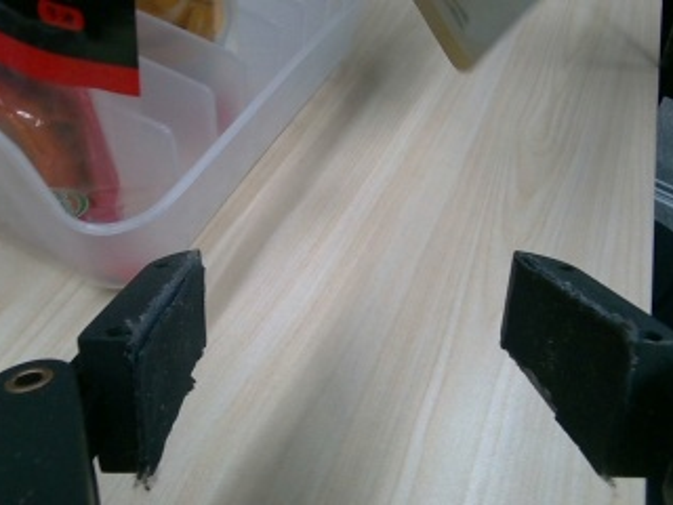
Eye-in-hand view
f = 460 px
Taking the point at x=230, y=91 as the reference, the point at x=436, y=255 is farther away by 3.7 cm.
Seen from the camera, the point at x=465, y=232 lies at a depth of 22.5 cm.
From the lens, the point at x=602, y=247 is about 23.6 cm away.
